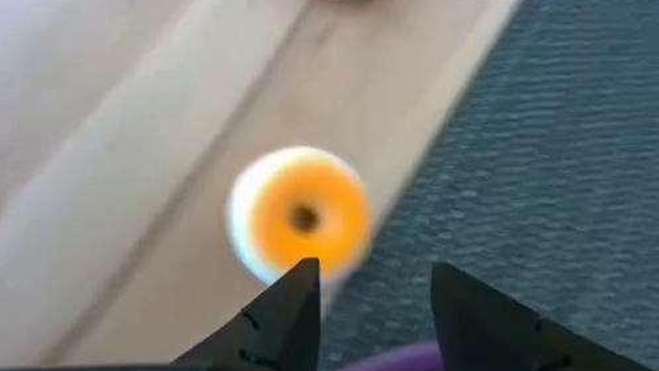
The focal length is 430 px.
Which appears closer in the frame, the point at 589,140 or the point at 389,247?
the point at 389,247

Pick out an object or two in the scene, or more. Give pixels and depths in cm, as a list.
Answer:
- small orange donut [300, 214]: 15.2 cm

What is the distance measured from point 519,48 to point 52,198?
19.9cm

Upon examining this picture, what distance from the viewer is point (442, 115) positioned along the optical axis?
0.606ft

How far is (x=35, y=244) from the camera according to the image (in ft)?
0.47

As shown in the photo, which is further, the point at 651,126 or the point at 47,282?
the point at 651,126

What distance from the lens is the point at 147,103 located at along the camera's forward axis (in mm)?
156

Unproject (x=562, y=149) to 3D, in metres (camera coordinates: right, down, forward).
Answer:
(0.109, -0.017, 0.198)

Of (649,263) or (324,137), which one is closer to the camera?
(324,137)

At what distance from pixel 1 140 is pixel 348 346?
5.49 inches

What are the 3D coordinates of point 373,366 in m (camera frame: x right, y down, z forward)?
(0.016, 0.065, 0.150)

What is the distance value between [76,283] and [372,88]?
13.0 centimetres

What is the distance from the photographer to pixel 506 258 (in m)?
0.18

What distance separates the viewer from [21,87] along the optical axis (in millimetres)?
147

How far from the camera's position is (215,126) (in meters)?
0.16

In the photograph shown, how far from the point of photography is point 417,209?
177mm

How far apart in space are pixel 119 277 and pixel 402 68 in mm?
135

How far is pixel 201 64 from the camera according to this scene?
162 mm
